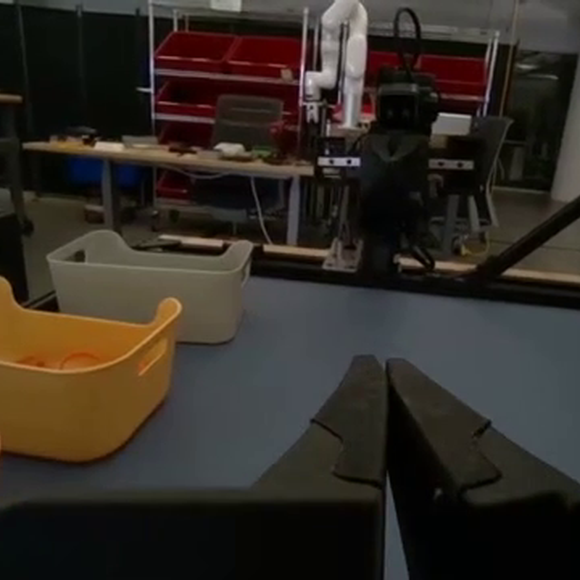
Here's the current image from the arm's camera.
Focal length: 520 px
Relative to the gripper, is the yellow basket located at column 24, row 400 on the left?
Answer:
yes
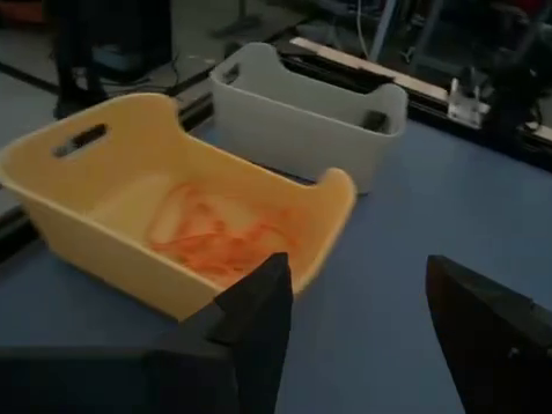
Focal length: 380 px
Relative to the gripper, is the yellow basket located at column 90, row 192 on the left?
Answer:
yes
